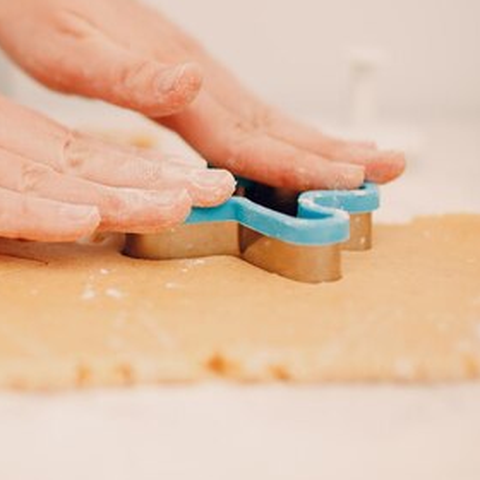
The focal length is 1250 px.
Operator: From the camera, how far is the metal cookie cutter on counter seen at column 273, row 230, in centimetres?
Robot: 37.6 cm.
